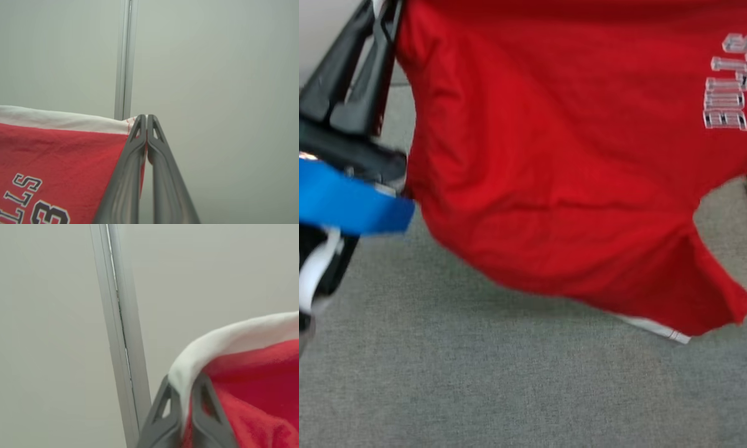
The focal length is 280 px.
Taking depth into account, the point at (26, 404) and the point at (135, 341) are 24.1 cm apart.
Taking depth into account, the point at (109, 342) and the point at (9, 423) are 23.9 cm apart.
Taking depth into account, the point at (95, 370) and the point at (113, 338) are 7.6 cm apart.
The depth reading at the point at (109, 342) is 59.1 cm.
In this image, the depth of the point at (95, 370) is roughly 58.3 cm.
